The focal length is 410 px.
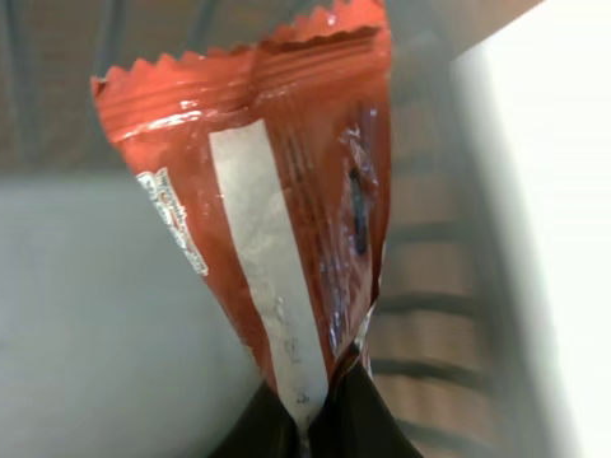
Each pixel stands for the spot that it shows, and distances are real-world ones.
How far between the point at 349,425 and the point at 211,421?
1.039 ft

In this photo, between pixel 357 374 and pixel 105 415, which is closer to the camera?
pixel 357 374

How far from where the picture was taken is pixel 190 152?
7.3 cm

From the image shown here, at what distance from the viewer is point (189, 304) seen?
348 mm

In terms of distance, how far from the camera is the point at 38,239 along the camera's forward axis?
30.2cm

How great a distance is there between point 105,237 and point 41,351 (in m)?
0.092

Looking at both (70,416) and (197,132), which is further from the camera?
(70,416)

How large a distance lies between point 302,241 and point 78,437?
304 mm

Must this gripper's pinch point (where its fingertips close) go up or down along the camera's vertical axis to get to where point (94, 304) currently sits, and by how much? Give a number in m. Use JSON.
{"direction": "down", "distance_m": 0.023}

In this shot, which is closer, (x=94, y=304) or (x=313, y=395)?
(x=313, y=395)

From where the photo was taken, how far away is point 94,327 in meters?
0.310

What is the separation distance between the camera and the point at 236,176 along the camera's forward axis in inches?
2.87

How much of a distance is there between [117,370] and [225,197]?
0.959ft

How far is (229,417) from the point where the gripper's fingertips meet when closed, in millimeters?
288

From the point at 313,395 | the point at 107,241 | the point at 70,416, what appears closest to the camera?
the point at 313,395

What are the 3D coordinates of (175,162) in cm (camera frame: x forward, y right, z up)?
(7.3, -2.3, 1.2)

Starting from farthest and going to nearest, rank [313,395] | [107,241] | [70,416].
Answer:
[107,241] → [70,416] → [313,395]

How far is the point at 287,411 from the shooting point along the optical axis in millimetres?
71

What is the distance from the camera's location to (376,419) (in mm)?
64

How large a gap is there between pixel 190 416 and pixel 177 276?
0.370ft

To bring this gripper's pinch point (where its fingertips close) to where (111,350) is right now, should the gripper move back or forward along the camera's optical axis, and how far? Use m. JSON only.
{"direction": "forward", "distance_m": 0.217}

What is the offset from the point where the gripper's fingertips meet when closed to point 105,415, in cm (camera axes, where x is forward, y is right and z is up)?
(20.6, -14.7, -10.2)

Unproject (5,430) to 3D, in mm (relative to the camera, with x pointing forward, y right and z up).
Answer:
(271, -197, -132)

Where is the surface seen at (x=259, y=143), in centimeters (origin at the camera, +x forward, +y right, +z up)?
(7.3, -0.8, 1.5)

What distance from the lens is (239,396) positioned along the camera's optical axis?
354mm

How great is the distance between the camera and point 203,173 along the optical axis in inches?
2.87
